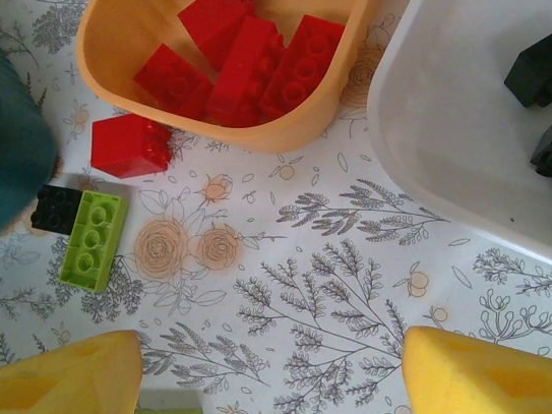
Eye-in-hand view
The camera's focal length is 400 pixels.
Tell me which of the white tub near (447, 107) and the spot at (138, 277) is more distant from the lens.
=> The spot at (138, 277)
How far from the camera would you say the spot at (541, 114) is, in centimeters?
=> About 21.5 cm
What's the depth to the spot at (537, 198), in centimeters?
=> About 20.8 cm
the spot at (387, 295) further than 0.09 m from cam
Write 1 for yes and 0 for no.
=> 1
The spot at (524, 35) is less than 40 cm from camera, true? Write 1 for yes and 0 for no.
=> 1
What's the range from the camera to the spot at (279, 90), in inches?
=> About 9.3 in
